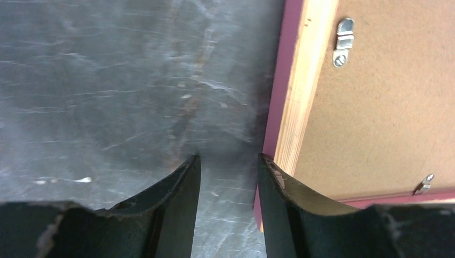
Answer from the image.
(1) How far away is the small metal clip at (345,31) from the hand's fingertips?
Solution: 0.096 m
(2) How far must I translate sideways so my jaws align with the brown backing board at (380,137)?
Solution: Right: 0.104 m
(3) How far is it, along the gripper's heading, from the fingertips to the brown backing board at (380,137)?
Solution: 0.014 m
